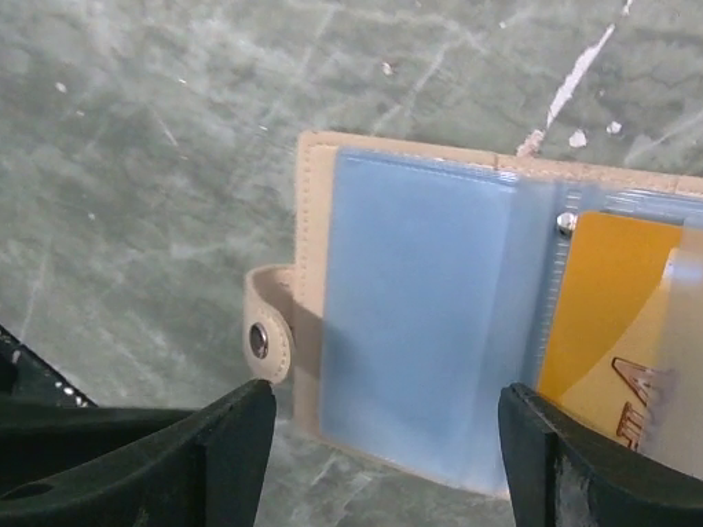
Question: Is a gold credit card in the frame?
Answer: Yes

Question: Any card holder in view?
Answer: Yes

